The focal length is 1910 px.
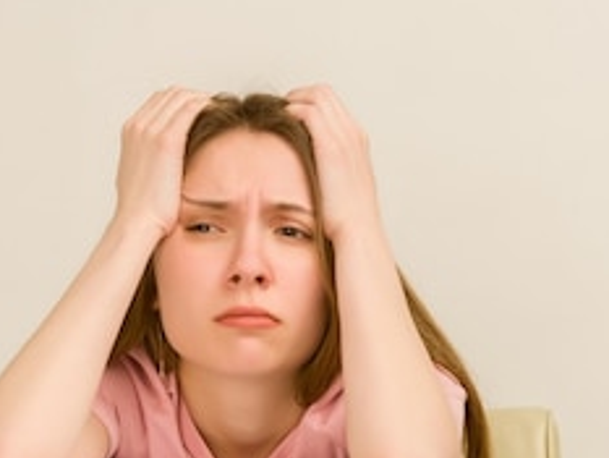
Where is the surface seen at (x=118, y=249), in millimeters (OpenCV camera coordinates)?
(-192, 22, 1977)

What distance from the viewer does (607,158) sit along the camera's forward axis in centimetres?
342

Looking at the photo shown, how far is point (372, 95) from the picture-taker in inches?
135

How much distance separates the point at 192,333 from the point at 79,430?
0.60ft

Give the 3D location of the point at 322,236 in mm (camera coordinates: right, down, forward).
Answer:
(20, 9, 2064)

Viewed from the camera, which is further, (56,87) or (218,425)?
(56,87)

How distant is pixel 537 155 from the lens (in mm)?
3432

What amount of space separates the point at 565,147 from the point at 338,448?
54.6 inches

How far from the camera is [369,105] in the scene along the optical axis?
11.2 feet

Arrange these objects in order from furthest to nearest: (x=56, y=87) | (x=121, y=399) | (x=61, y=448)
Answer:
(x=56, y=87) → (x=121, y=399) → (x=61, y=448)

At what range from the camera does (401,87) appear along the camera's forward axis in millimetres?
3433

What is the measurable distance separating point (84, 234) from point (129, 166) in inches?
55.1

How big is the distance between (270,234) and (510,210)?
143 centimetres

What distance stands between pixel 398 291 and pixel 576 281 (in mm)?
1507

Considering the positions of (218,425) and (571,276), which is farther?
(571,276)

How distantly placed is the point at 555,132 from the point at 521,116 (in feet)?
0.22

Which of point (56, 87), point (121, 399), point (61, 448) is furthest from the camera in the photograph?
point (56, 87)

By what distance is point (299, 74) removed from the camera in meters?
3.42

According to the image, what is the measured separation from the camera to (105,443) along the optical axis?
217 centimetres

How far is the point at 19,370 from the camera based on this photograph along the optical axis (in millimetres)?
1911

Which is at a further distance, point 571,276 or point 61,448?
point 571,276

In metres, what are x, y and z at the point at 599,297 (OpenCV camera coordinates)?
(0.53, 0.12, 3.44)

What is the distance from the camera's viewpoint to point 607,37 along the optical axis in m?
3.43
